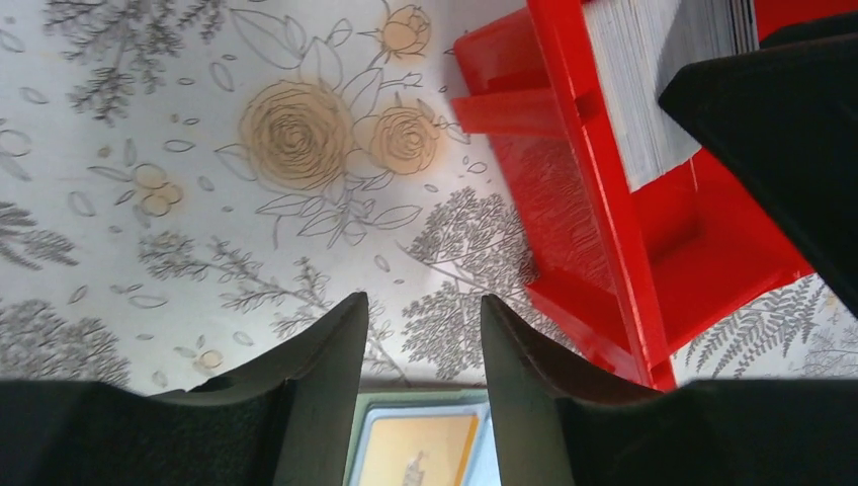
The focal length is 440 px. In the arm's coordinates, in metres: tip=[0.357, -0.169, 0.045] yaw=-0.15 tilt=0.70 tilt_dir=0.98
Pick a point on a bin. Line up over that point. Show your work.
Bin: pixel (607, 224)
Spot straight below the gripper: (394, 269)
Error right in the picture ≈ 0.039 m
Error up in the picture ≈ 0.032 m
Picture right, in the arm's axes = (cos(yaw), sin(yaw)) = (cos(-0.15), sin(-0.15)) = (0.989, -0.149)
Picture up, in the arm's axes = (-sin(yaw), cos(yaw)) = (0.149, 0.989)
Move = error right × picture right + error up × picture up = 0.039 × (0.989, -0.149) + 0.032 × (0.149, 0.989) = (0.043, 0.026) m
Target = tip + move = (0.357, -0.169) + (0.043, 0.026) = (0.400, -0.143) m
Distance to move = √(0.043² + 0.026²) = 0.050 m
Lined up before moving (within 0.02 m)? 0.050 ≥ 0.02, so no
